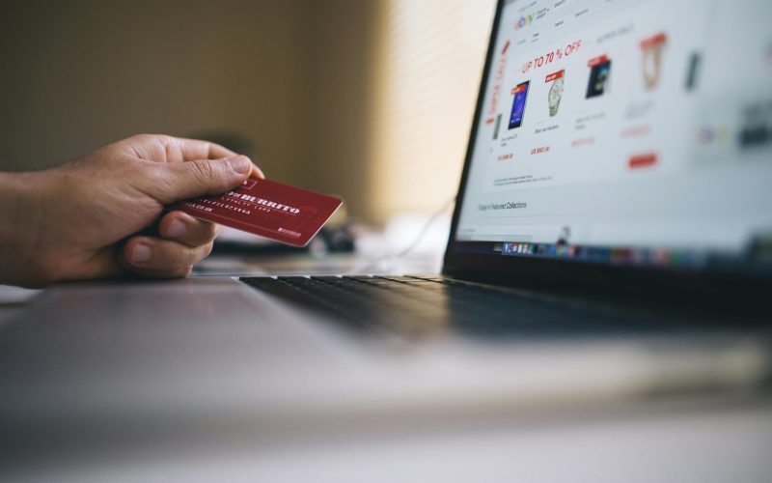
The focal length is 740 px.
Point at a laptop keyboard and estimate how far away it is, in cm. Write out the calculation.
Pixel: (440, 305)
Opposite edges: (240, 279), (651, 328)
Apparent size = √((651 - 240)² + (328 - 279)²) = 414 px
Real size ≈ 18.0 cm
Distance from the camera = focal length × real size / apparent size = 740 × 18.0 / 414 = 32.2 cm
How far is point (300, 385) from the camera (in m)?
0.228
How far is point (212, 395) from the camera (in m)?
0.225
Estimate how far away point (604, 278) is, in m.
0.360
